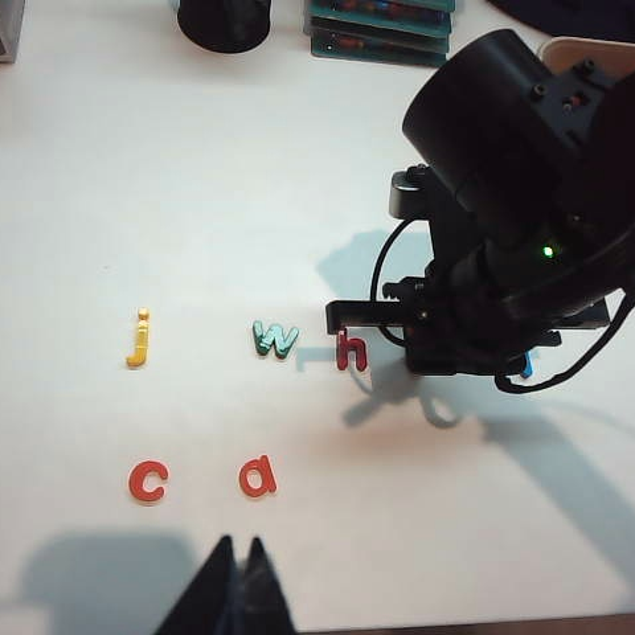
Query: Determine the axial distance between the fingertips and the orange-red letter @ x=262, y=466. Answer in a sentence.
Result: For the fingertips to be even with the orange-red letter @ x=262, y=466, the arm must advance 0.224 m.
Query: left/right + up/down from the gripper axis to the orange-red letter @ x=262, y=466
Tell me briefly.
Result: Go 0.016 m to the left and 0.188 m down.
